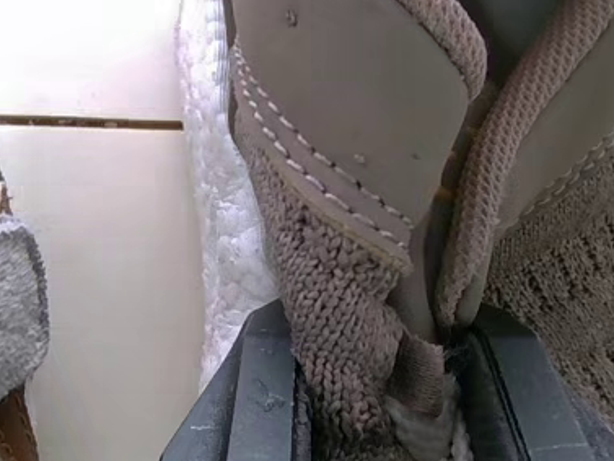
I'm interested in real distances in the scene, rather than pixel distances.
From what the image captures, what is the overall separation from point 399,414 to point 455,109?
0.106 ft

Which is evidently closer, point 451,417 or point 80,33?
point 451,417

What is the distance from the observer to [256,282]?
94 millimetres

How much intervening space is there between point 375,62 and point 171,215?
3.38 inches

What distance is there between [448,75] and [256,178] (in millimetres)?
25

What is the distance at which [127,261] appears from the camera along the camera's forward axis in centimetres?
13.6

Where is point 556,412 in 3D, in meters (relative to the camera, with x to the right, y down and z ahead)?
(0.026, 0.019, 0.065)

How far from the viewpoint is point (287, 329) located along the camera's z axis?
0.075 meters

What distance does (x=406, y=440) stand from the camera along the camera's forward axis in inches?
2.67

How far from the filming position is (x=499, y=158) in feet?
0.230

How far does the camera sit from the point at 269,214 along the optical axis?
7.3cm

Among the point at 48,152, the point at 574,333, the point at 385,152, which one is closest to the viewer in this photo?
the point at 385,152

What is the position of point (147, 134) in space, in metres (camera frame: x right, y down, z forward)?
(-0.035, -0.021, 0.145)

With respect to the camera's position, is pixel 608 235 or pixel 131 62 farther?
pixel 131 62

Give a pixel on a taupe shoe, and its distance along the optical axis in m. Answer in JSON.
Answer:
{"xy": [443, 118], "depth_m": 0.064}

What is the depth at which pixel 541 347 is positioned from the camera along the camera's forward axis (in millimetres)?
76

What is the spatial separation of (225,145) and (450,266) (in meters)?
0.046

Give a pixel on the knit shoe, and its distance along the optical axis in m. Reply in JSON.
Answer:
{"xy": [344, 166], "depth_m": 0.067}

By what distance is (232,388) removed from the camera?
7.0 centimetres
